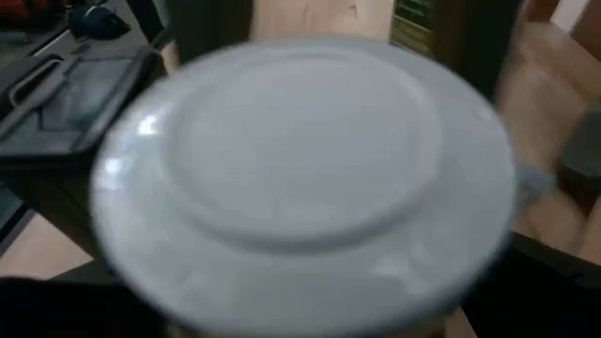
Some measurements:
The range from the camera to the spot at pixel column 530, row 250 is three inches.
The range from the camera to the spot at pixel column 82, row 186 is three inches.
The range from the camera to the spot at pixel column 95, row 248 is four inches.
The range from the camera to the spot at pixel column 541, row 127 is seven inches.
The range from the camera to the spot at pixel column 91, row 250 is five inches.
